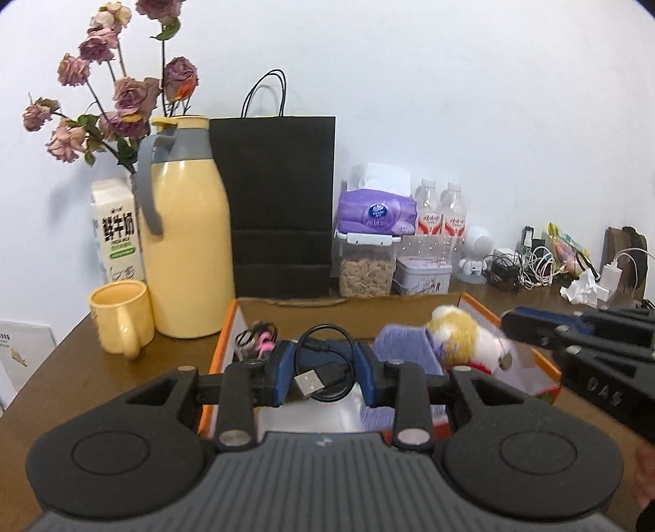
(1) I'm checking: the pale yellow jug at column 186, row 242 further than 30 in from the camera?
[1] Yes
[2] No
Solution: 2
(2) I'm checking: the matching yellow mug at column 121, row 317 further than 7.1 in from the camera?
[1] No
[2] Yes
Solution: 2
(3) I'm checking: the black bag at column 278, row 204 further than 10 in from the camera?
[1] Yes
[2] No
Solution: 1
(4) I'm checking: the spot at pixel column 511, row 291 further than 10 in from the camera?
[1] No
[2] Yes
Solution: 2
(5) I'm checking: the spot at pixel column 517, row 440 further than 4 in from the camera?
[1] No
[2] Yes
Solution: 1
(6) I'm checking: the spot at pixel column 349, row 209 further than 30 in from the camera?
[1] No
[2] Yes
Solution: 1
